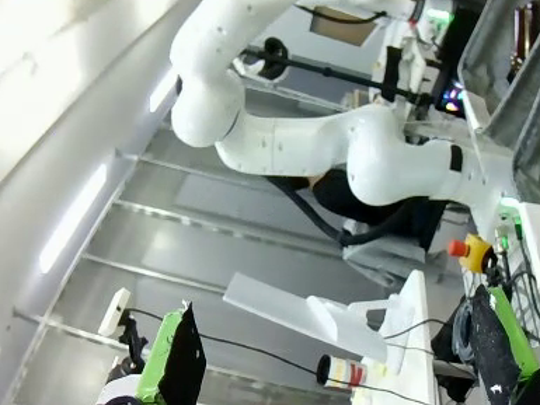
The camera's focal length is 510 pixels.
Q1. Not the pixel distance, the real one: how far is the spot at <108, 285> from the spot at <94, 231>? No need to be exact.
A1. Straight line: 0.4 m.

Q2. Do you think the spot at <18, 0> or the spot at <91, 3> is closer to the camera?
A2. That would be the spot at <18, 0>.

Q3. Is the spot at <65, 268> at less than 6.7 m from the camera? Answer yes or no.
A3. Yes

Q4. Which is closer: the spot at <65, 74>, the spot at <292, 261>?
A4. Pretty sure it's the spot at <65, 74>.

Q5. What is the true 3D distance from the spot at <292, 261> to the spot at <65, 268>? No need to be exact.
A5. Roughly 1.6 m in a straight line.

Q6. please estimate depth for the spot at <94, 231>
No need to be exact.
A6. Its depth is about 3.5 m.

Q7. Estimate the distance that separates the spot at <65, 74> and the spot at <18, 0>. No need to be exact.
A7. approx 0.7 m

